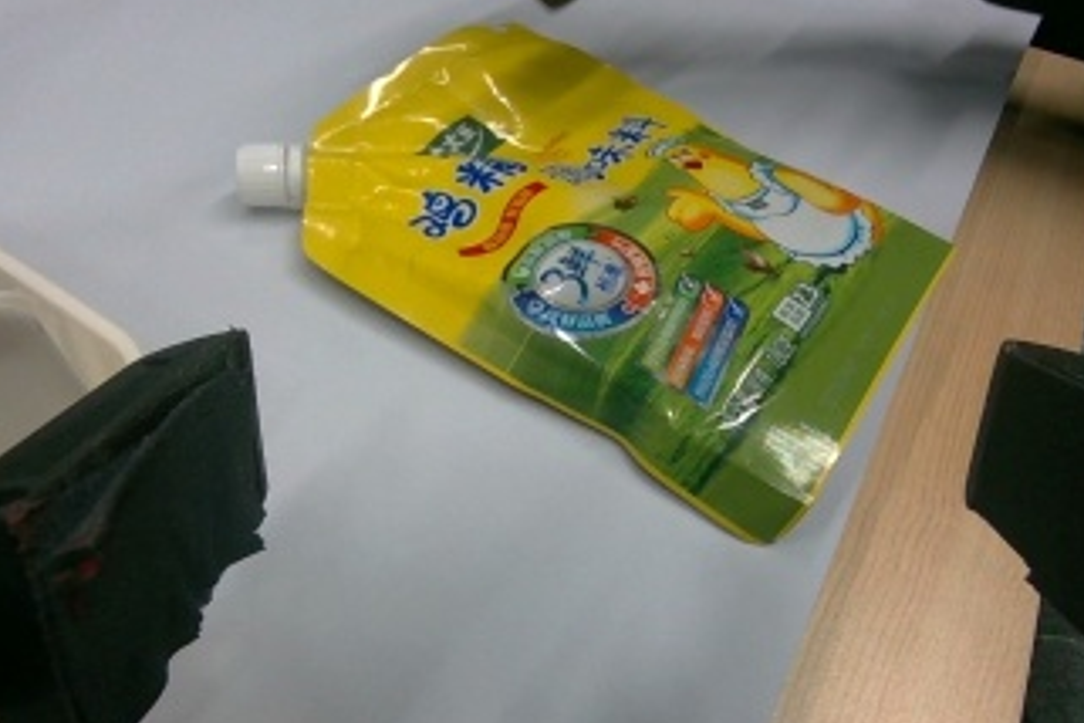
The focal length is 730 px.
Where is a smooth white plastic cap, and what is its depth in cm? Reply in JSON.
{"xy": [265, 160], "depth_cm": 22.9}
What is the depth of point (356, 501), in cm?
17.0
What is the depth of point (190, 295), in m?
0.213
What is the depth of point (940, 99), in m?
0.332
